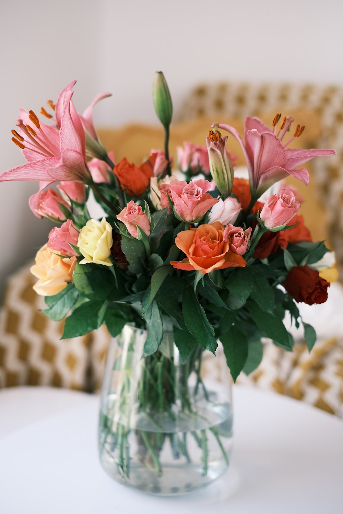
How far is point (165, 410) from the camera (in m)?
0.666
